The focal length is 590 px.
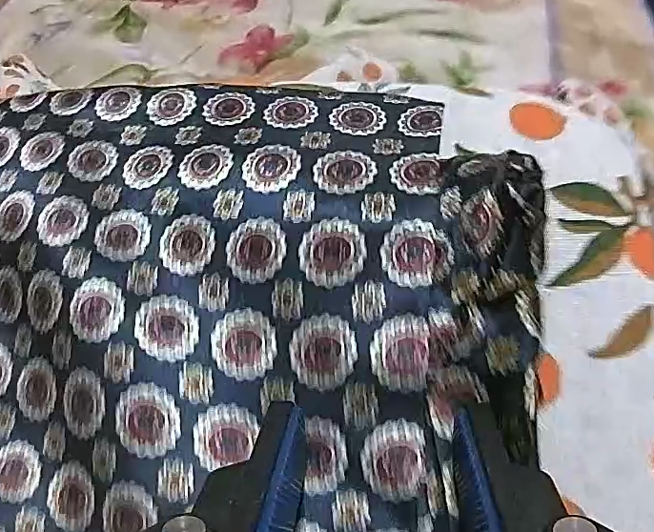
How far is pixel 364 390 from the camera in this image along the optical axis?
123 millimetres

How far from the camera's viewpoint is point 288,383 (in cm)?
12.9

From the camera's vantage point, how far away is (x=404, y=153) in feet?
0.502

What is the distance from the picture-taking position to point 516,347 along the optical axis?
0.421 ft

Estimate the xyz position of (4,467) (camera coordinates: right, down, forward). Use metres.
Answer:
(-0.087, 0.052, 0.134)

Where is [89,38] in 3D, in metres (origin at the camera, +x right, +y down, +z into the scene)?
(-0.357, -0.333, 0.784)

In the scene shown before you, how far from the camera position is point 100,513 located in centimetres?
12.3

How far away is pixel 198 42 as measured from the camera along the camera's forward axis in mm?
727

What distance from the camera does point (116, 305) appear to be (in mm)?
143

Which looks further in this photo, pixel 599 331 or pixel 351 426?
pixel 599 331

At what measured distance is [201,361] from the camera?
13.5 cm

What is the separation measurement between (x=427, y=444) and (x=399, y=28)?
66.2cm

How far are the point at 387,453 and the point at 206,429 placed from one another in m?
0.041

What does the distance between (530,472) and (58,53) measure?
869 mm

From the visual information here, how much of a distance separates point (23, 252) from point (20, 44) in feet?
2.761

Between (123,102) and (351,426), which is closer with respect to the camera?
(351,426)

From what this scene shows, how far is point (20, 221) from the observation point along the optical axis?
0.158 metres

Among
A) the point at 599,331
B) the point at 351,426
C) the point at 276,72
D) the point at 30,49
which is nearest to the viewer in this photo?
the point at 351,426

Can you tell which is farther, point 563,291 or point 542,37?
point 542,37

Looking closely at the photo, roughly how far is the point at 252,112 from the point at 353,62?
0.510 meters

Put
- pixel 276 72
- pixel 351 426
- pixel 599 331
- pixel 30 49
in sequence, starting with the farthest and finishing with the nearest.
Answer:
pixel 30 49 > pixel 276 72 > pixel 599 331 > pixel 351 426

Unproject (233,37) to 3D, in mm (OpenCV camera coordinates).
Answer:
(-125, -293, 722)
